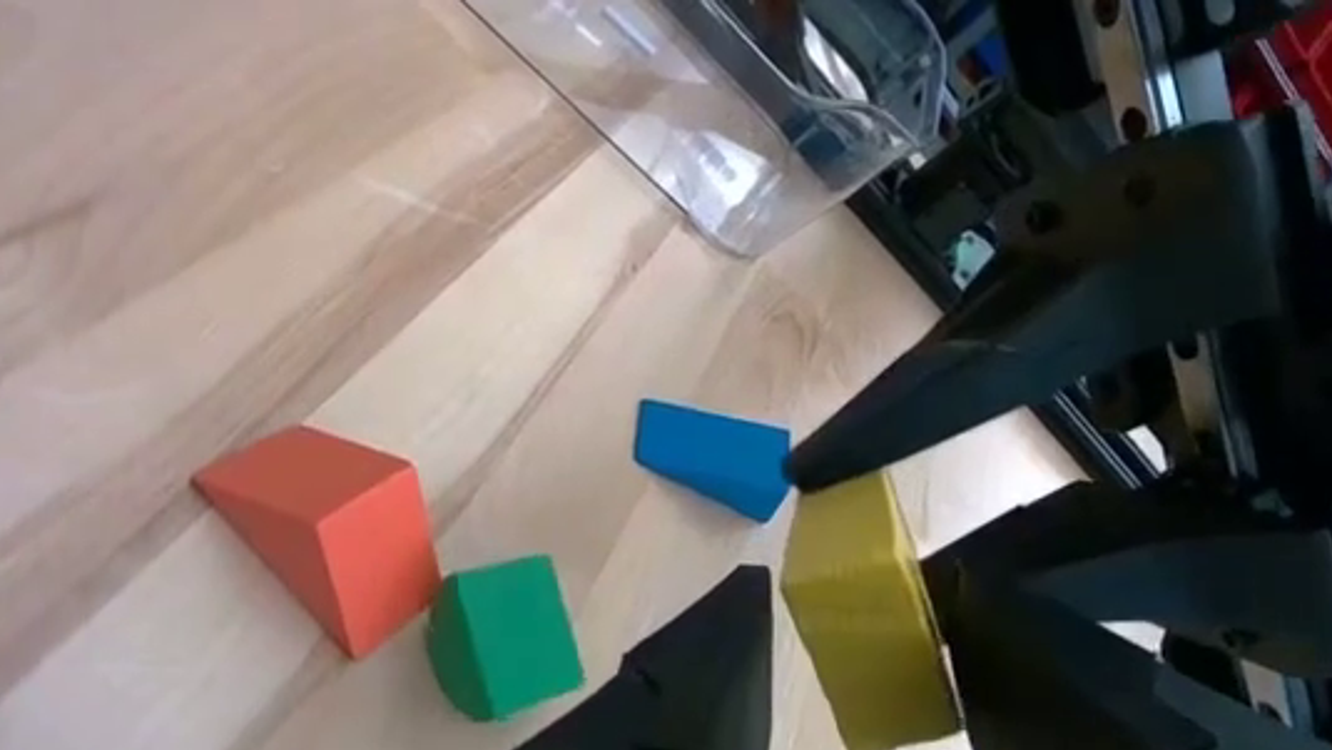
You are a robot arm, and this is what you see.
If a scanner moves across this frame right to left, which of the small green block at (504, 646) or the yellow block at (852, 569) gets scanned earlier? the yellow block
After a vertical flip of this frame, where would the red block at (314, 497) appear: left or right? left
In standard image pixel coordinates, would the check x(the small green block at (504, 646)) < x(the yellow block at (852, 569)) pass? yes
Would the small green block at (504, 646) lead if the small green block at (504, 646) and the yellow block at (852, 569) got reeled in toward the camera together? no
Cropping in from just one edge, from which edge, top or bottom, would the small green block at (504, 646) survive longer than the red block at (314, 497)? top
